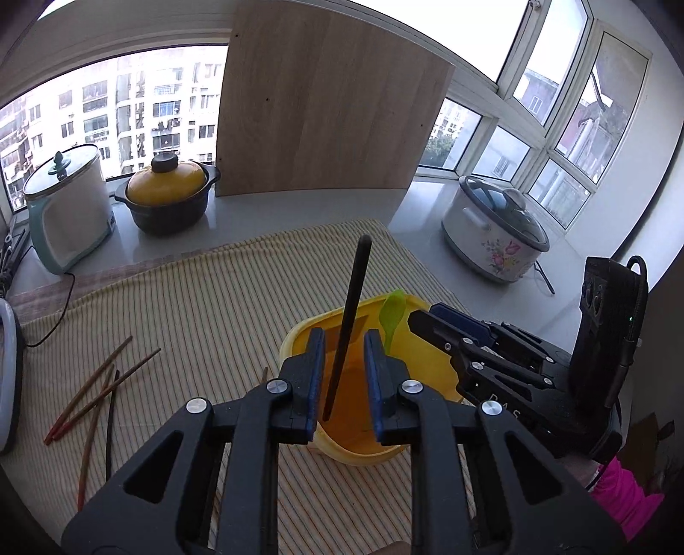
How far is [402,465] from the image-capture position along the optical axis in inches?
9.46

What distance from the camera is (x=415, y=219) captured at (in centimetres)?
64.6

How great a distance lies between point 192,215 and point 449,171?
0.983 metres

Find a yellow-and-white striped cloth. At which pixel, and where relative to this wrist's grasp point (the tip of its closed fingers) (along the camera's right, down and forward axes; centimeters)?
(205, 299), offset (-18.7, 0.4, 19.3)

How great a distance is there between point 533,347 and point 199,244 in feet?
1.510

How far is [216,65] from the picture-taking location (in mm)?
361

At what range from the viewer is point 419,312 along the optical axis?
175 mm

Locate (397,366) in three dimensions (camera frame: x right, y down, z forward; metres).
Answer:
(0.020, 0.036, 0.092)

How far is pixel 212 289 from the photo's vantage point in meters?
0.337

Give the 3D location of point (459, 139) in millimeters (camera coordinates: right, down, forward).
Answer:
(471, -527, 897)

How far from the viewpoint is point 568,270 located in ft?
2.809

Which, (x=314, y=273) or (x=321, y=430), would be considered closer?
(x=321, y=430)

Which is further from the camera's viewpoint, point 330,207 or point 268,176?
point 330,207

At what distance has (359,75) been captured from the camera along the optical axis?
44.1 centimetres

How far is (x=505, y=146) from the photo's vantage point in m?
1.097

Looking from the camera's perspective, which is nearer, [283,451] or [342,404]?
[283,451]

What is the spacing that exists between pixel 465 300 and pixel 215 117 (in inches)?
25.52

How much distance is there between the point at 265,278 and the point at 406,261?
0.275 m

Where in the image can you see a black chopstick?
[349, 316]
